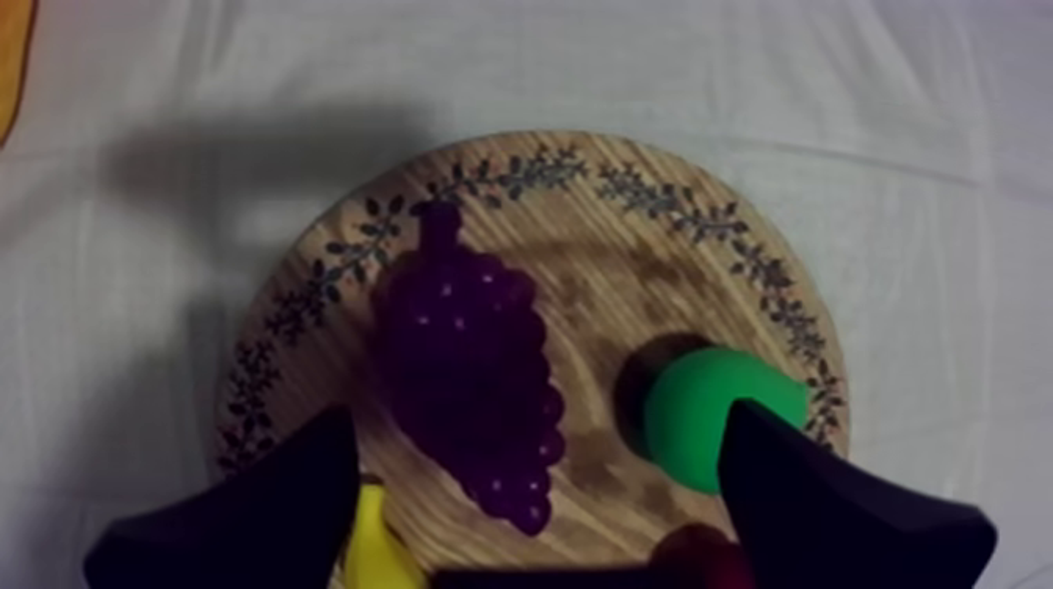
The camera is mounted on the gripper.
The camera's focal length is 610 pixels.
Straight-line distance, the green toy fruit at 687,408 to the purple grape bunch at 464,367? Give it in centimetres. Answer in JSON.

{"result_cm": 9.4}

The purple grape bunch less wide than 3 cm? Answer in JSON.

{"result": false}

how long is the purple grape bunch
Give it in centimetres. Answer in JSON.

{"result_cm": 13.6}

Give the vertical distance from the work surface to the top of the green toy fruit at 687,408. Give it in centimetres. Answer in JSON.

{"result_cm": 5.6}

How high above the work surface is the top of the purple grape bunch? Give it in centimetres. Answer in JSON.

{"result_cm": 4.7}

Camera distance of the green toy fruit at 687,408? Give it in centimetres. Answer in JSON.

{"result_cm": 24.3}

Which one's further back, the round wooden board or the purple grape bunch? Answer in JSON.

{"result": "round wooden board"}

